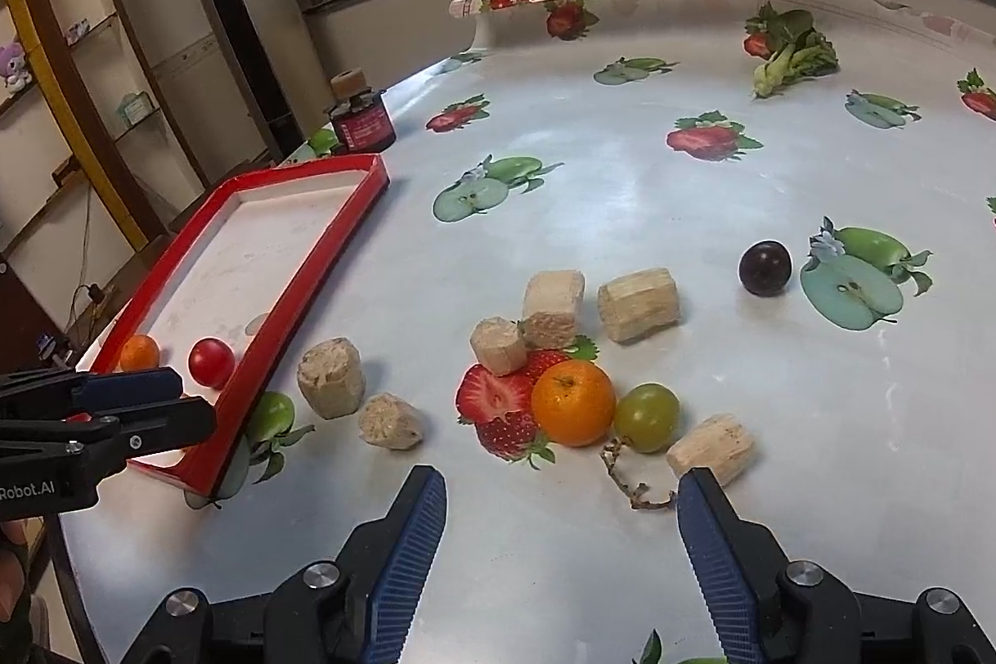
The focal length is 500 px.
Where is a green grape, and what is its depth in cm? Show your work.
Location: (648, 413)
Edges: (637, 451), (654, 383)
Size in the image = √((654 − 637)² + (451 − 383)²) = 70 px
True size ≈ 2.7 cm
Distance from the camera = focal length × true size ÷ size in the image = 500 × 2.7 ÷ 70 = 19.3 cm
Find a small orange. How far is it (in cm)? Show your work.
Location: (575, 395)
Edges: (573, 360), (573, 446)
Size in the image = 446 − 360 = 86 px
True size ≈ 3.5 cm
Distance from the camera = focal length × true size ÷ size in the image = 500 × 3.5 ÷ 86 = 20.3 cm
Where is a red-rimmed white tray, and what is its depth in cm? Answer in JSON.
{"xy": [266, 240], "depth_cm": 37.4}
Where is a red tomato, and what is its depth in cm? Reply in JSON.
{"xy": [211, 361], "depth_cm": 25.8}
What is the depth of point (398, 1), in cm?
145.6
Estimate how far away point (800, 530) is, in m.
0.165
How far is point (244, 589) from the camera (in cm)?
18.5
